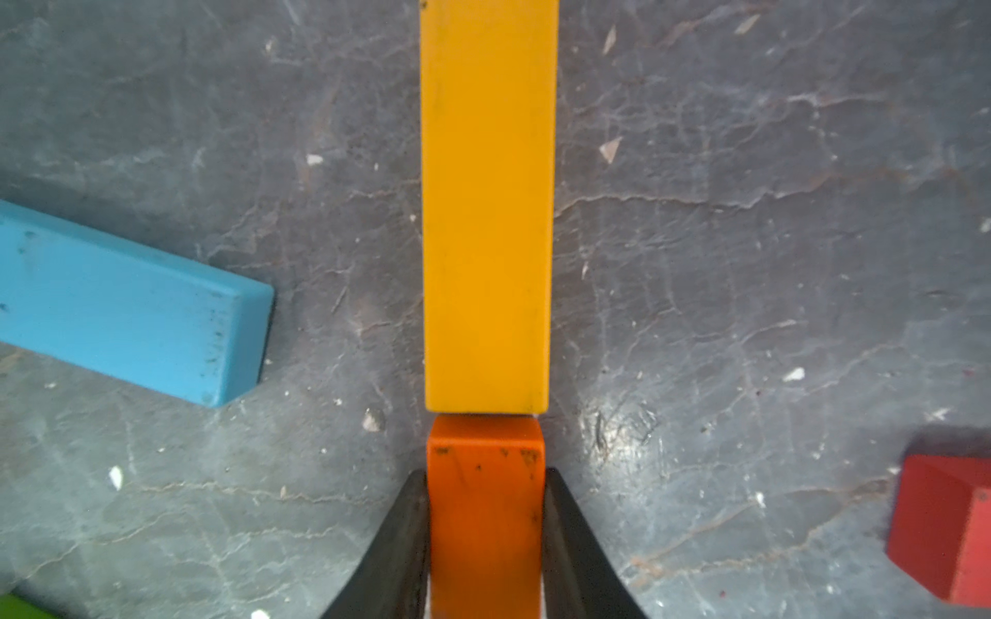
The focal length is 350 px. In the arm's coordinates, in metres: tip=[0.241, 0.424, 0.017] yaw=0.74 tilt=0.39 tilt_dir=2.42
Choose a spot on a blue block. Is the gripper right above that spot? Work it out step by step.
Blue block: pixel (125, 310)
Where the gripper would land: (489, 497)
Error right in the image ~ -0.089 m
Error up in the image ~ 0.048 m
Image right, in the arm's axes = (cos(yaw), sin(yaw)) = (cos(0.74), sin(0.74)) = (0.738, 0.674)
Image up, in the arm's axes = (-sin(yaw), cos(yaw)) = (-0.674, 0.738)
Move = error right * image right + error up * image up = -0.089 * (0.738, 0.674) + 0.048 * (-0.674, 0.738) = (-0.098, -0.025) m
Goal = tip + move = (0.241, 0.424) + (-0.098, -0.025) = (0.143, 0.399) m
Distance to move = sqrt((-0.098)**2 + (-0.025)**2) = 0.101 m
Lined up (within 0.02 m)? 0.101 >= 0.02, so no
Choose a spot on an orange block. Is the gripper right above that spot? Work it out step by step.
Orange block: pixel (483, 452)
Where the gripper would land: (489, 497)
Error right in the image ~ -0.001 m
Error up in the image ~ 0.018 m
Image right, in the arm's axes = (cos(yaw), sin(yaw)) = (cos(0.74), sin(0.74)) = (0.738, 0.674)
Image up, in the arm's axes = (-sin(yaw), cos(yaw)) = (-0.674, 0.738)
Move = error right * image right + error up * image up = -0.001 * (0.738, 0.674) + 0.018 * (-0.674, 0.738) = (-0.013, 0.013) m
Goal = tip + move = (0.241, 0.424) + (-0.013, 0.013) = (0.228, 0.437) m
Distance to move = sqrt((-0.013)**2 + 0.013**2) = 0.018 m
Lined up (within 0.02 m)? 0.018 < 0.02, so yes
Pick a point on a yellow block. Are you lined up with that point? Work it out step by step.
Yellow block: pixel (486, 42)
Where the gripper would land: (489, 497)
Error right in the image ~ 0.000 m
Error up in the image ~ 0.103 m
Image right, in the arm's axes = (cos(yaw), sin(yaw)) = (cos(0.74), sin(0.74)) = (0.738, 0.674)
Image up, in the arm's axes = (-sin(yaw), cos(yaw)) = (-0.674, 0.738)
Move = error right * image right + error up * image up = 0.000 * (0.738, 0.674) + 0.103 * (-0.674, 0.738) = (-0.069, 0.076) m
Goal = tip + move = (0.241, 0.424) + (-0.069, 0.076) = (0.172, 0.500) m
Distance to move = sqrt((-0.069)**2 + 0.076**2) = 0.103 m
Lined up (within 0.02 m)? 0.103 >= 0.02, so no
